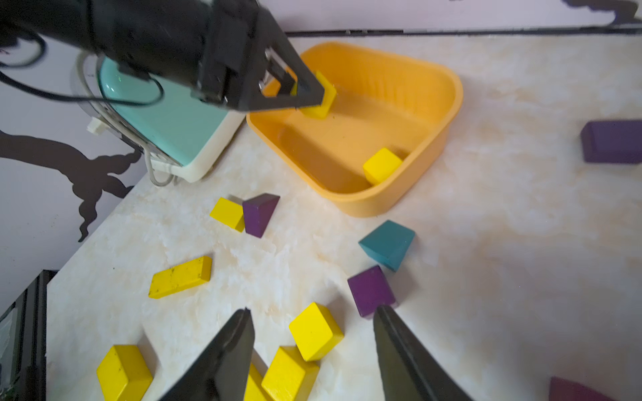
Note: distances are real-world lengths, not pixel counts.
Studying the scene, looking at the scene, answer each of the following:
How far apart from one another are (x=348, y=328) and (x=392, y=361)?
13.5cm

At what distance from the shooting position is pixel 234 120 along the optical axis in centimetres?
40.3

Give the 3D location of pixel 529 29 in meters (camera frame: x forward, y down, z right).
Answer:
(0.293, -0.198, 0.284)

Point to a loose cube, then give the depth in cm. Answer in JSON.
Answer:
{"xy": [315, 332], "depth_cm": 18.3}

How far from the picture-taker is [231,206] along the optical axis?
31.4 cm

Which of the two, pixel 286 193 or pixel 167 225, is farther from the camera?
pixel 167 225

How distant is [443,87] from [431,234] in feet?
0.42

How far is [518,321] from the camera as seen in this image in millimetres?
160

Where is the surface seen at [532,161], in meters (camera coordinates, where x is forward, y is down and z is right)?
(0.204, -0.026, 0.201)

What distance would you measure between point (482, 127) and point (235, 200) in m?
0.32

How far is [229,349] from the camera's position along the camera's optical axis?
0.07 metres

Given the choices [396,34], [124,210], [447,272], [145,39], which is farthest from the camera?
[124,210]

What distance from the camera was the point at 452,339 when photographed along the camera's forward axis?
17.0cm

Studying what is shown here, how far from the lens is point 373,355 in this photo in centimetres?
18.5

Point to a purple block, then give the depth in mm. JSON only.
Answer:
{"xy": [370, 290], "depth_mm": 181}

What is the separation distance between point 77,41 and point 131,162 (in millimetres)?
490

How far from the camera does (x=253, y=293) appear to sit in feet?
0.83

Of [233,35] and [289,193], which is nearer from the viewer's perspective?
[233,35]

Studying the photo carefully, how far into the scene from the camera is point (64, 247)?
49.2 cm
